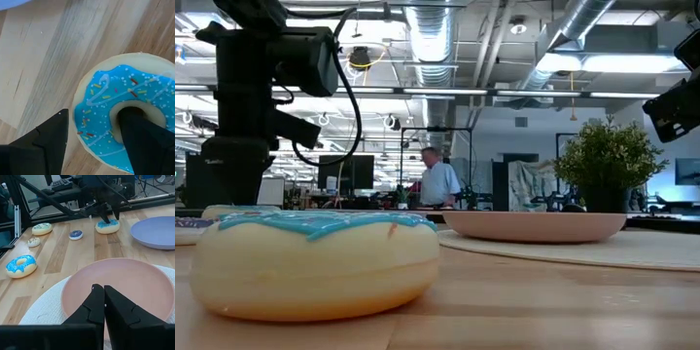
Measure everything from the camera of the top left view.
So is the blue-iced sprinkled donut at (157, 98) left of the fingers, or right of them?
right
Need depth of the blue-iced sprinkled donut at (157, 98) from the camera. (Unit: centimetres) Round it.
9
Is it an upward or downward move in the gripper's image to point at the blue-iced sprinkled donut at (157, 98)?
up
